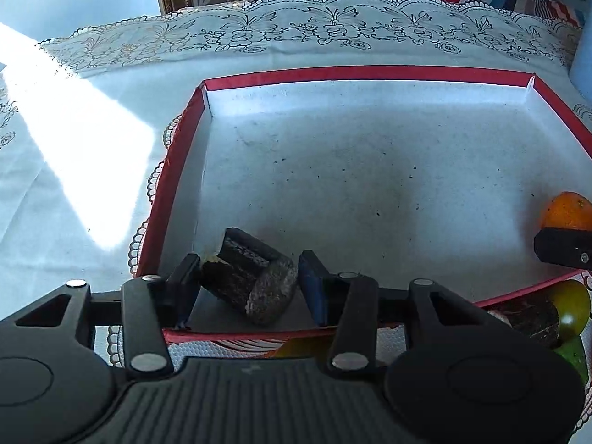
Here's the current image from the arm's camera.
[request] Jaw opening for the dark fruit (mm)? Leave out the unit.
[reply] 37
[request] What's the camera depth reading for the dark fruit (mm)? Leave out the unit.
[reply] 130
